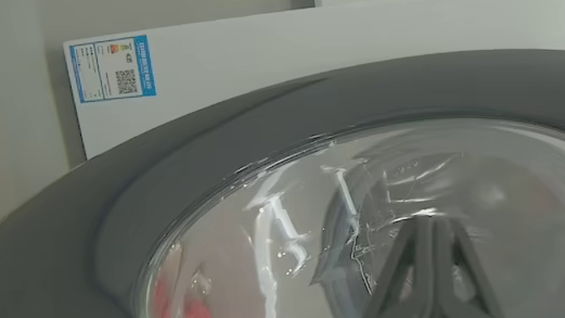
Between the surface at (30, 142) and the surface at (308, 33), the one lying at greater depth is the surface at (30, 142).
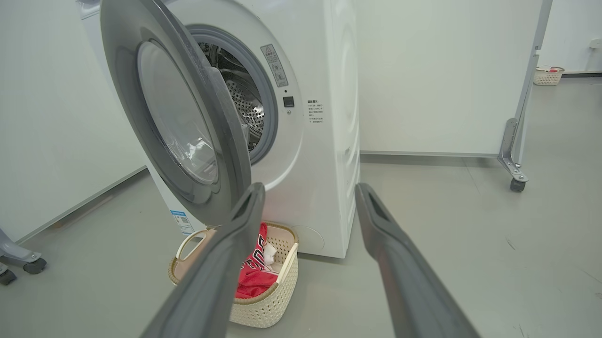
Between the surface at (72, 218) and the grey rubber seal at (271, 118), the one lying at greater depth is the surface at (72, 218).
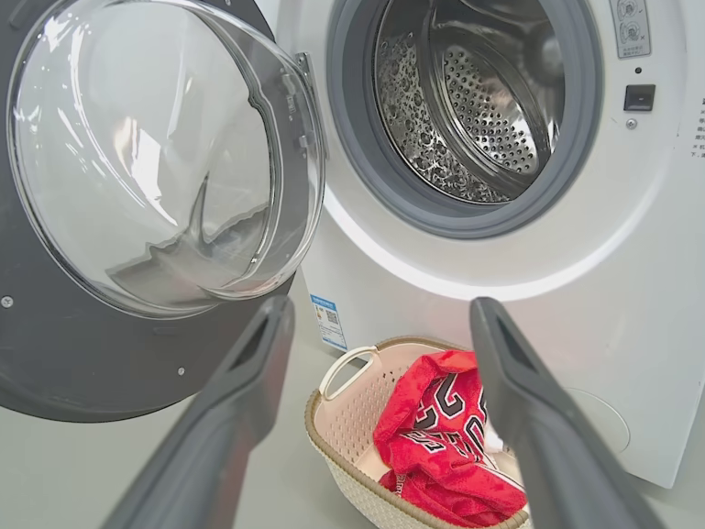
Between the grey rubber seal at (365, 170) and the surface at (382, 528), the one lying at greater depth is the grey rubber seal at (365, 170).
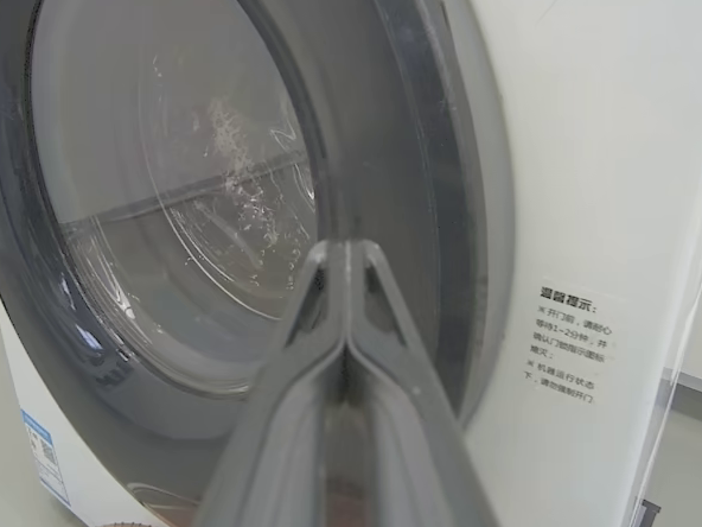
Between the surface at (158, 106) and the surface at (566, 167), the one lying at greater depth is the surface at (158, 106).
